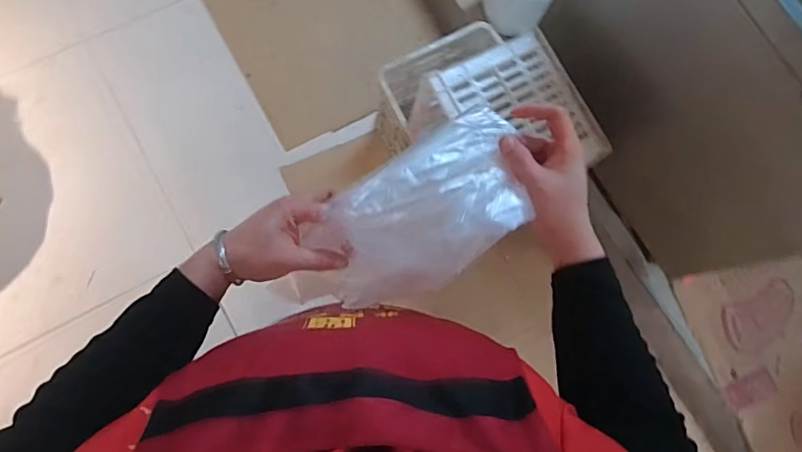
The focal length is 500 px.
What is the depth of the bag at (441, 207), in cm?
46.3
